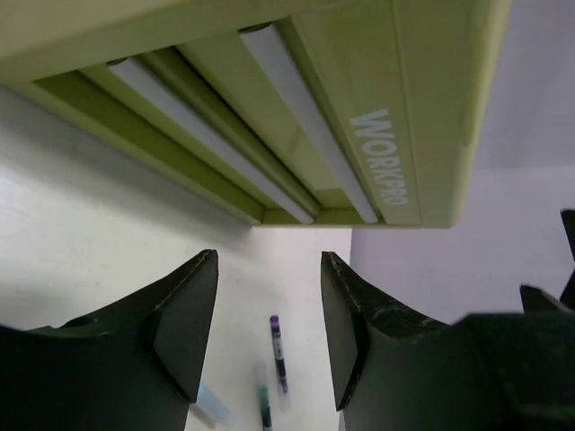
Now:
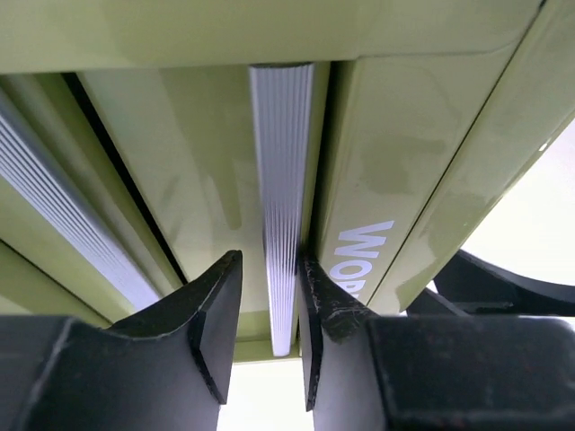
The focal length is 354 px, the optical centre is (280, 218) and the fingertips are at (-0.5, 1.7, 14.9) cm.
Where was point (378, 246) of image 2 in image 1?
[389, 128]
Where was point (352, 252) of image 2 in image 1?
[371, 134]
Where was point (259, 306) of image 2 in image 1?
[331, 185]
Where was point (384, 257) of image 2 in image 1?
[400, 137]
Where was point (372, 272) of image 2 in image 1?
[399, 150]
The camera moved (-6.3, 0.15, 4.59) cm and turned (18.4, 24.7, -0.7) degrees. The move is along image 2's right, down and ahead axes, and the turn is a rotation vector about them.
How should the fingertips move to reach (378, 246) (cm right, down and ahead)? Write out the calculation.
In image 1: (389, 128)
Lens distortion: small
With the camera's turn undone = (389, 128) rotated by (-18.4, -24.7, 0.7) degrees = (231, 247)
Disparity in x = 231 - 378 = -147 px
Pixels from centre = 231 - 280 = -49 px
Depth = (focal length · move right - pixels from centre · move ahead) / disparity = (354 · (-6.3) - (-49) · 4.59) / (-147) = (-2230.2 - (-224.91)) / (-147) = -2005.29 / (-147) = 13.6 cm
Right of the camera = (x - centre x) · depth / focal length = (378 - 280) · 13.6 / 354 = 3.8 cm
Down from the camera = (y - centre y) · depth / focal length = (246 - 218) · 13.6 / 354 = 1.1 cm
Offset = (right, down, depth) - fingertips = (3.8, 1.1, 13.6) - (-0.5, 1.7, 14.9) = (4.3, -0.6, -1.3) cm
Would the fingertips close on that exact spot? maybe
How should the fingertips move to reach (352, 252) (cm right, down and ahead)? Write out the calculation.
In image 1: (371, 134)
Lens distortion: small
With the camera's turn undone = (371, 134) rotated by (-18.4, -24.7, 0.7) degrees = (214, 252)
Disparity in x = 214 - 352 = -138 px
Pixels from centre = 214 - 280 = -66 px
Depth = (focal length · move right - pixels from centre · move ahead) / disparity = (354 · (-6.3) - (-66) · 4.59) / (-138) = (-2230.2 - (-302.94)) / (-138) = -1927.26 / (-138) = 14.0 cm
Right of the camera = (x - centre x) · depth / focal length = (352 - 280) · 14.0 / 354 = 2.8 cm
Down from the camera = (y - centre y) · depth / focal length = (252 - 218) · 14.0 / 354 = 1.3 cm
Offset = (right, down, depth) - fingertips = (2.8, 1.3, 14.0) - (-0.5, 1.7, 14.9) = (3.3, -0.4, -0.9) cm
Would the fingertips close on that exact spot? maybe
